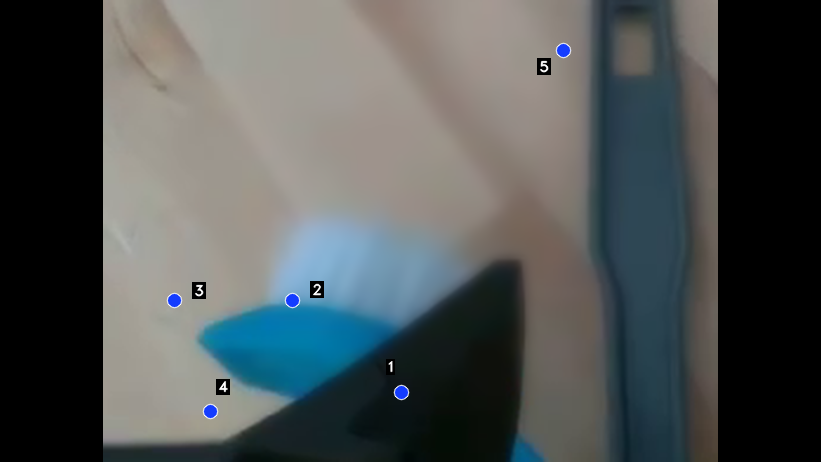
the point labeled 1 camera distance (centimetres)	7.0
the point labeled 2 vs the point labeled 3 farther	point labeled 3
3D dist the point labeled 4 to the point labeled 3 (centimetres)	2.9
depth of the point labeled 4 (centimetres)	18.9
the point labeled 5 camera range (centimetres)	17.2
